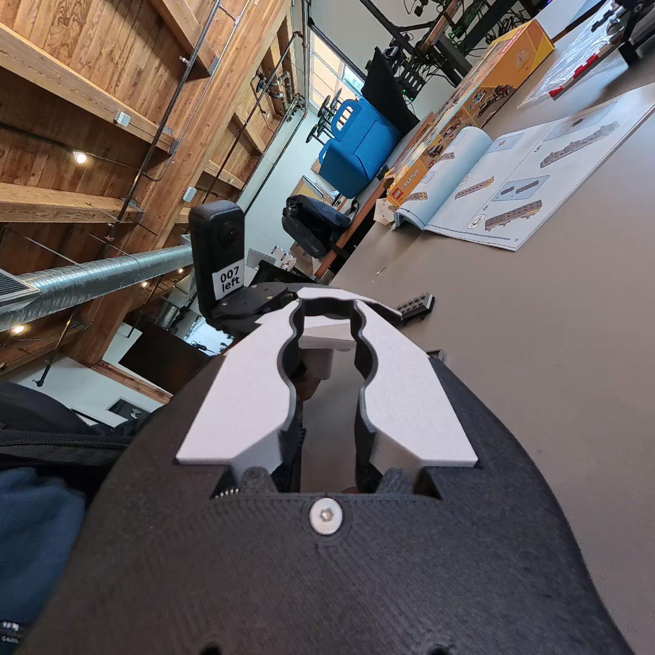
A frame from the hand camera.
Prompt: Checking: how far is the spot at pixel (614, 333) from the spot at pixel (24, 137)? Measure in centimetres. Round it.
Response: 419

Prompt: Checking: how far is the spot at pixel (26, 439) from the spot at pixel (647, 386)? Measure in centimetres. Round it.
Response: 39

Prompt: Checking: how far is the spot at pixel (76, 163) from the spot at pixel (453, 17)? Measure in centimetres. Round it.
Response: 403

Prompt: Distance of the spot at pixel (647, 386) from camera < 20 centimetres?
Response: Yes.

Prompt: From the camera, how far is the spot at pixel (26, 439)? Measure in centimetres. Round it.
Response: 23

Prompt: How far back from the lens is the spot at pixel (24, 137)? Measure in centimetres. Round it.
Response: 255

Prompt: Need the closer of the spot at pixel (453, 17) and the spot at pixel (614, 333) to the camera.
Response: spot at pixel (614, 333)

